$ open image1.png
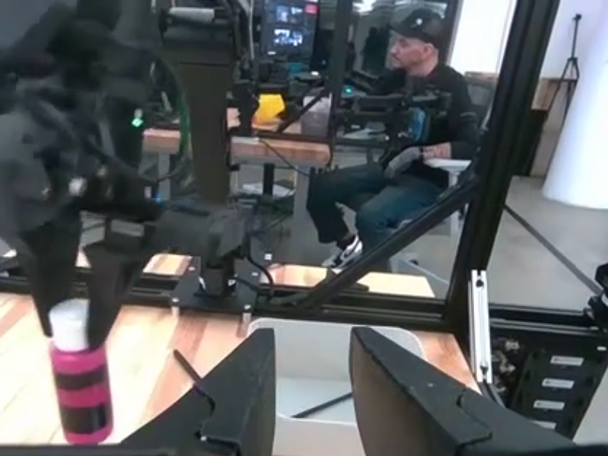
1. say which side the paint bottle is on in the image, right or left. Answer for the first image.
left
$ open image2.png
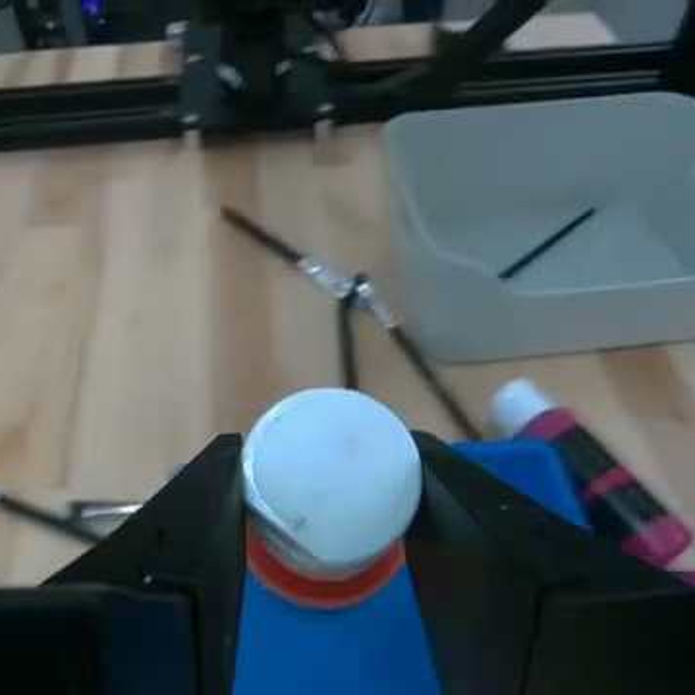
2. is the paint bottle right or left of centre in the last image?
right
